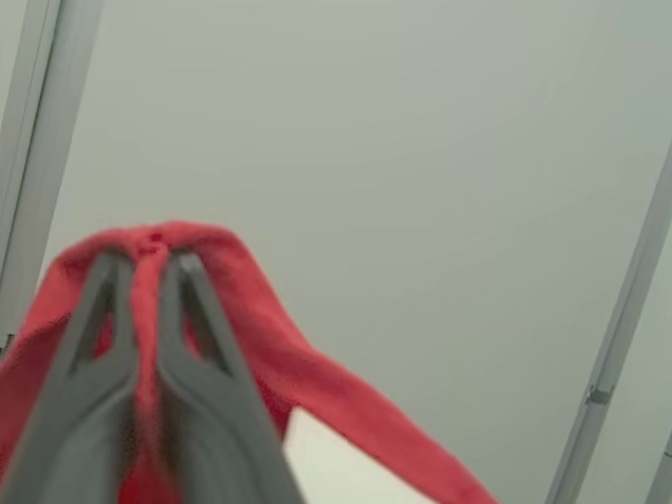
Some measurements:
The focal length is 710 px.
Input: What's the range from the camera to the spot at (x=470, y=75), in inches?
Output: about 37.9 in
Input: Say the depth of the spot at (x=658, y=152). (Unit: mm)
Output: about 1299 mm
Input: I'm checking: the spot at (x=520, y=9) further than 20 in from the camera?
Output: yes
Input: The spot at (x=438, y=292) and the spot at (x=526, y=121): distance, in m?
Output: about 0.267 m
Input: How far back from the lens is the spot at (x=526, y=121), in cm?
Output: about 105.8 cm
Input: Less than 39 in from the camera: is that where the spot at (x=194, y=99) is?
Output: yes
